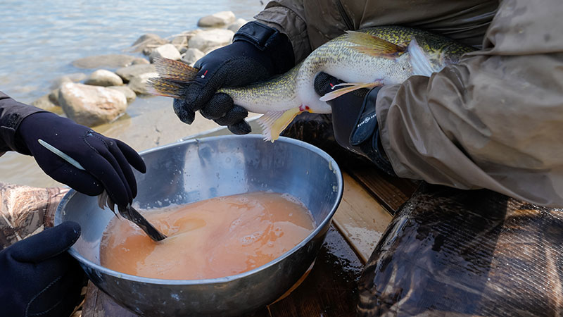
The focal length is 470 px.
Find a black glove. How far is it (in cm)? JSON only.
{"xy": [83, 151], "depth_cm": 57.7}
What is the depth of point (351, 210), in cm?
75.6
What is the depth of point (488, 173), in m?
0.485
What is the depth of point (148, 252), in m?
0.612
